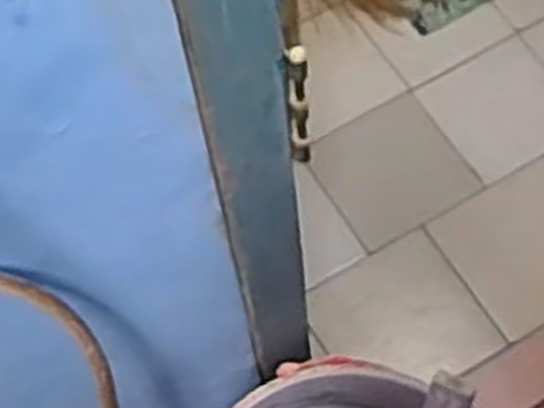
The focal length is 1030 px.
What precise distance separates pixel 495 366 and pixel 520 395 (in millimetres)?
146

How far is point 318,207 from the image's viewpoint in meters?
2.29

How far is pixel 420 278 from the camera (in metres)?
2.17

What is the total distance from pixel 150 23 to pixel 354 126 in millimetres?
1999

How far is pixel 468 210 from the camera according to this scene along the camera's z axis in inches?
87.34

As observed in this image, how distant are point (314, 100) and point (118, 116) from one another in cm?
195.2

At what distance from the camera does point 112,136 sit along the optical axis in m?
0.56

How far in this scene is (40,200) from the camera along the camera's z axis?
57.4 centimetres

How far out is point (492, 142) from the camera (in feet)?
7.84

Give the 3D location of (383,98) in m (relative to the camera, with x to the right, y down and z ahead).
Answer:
(0.263, -0.244, 2.450)

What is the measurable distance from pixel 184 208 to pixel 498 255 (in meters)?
1.63

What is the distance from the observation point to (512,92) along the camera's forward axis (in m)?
2.46

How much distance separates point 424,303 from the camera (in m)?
2.15

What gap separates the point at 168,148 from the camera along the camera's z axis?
0.60 metres

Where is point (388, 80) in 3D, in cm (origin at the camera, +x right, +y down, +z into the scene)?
(27.1, -28.0, 241.8)

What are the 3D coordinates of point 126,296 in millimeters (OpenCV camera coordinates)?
(-101, 65, 724)

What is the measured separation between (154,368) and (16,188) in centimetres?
32.6

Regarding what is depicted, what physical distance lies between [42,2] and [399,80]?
1994 mm
